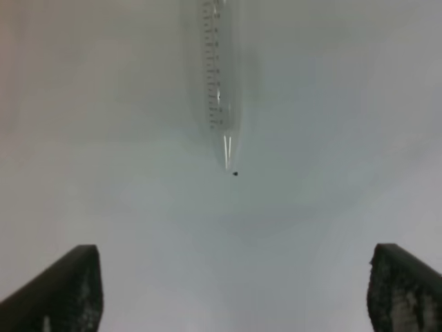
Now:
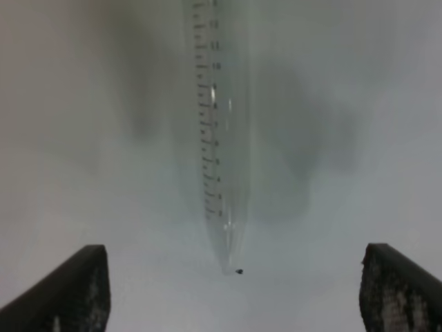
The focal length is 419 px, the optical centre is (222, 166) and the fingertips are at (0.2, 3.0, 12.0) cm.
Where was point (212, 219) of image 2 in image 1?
[214, 128]
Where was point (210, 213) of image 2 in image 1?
[213, 123]
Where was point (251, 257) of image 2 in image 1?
[247, 160]
